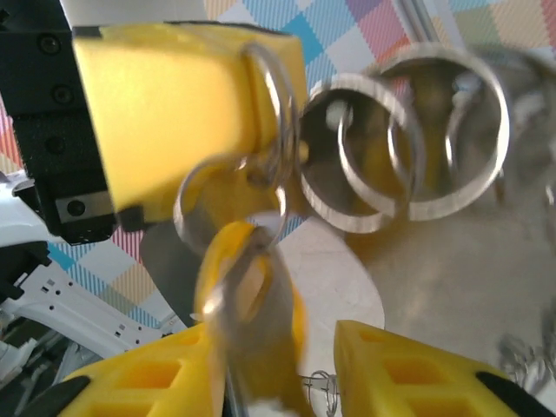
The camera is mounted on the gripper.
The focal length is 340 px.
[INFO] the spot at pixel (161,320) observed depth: 83.7cm
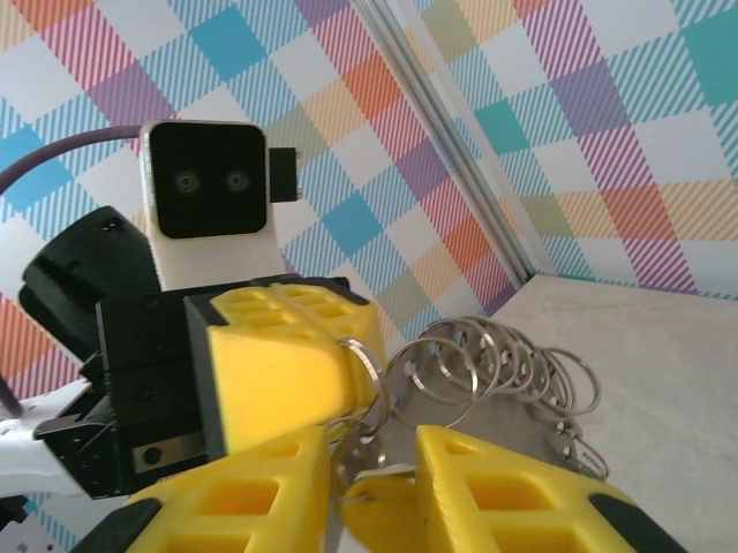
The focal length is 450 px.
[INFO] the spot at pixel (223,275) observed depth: 17.7cm
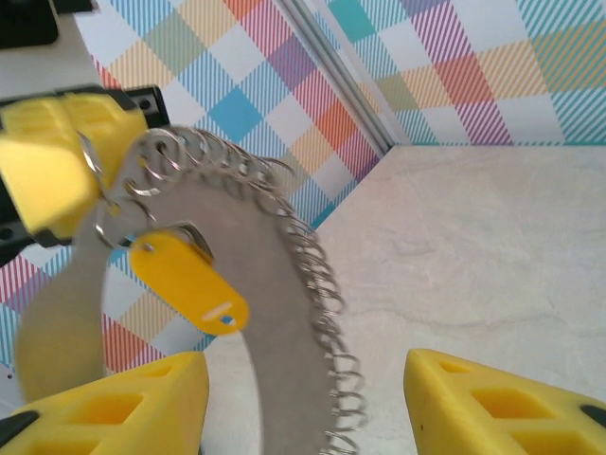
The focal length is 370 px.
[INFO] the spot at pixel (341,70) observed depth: 84.3cm
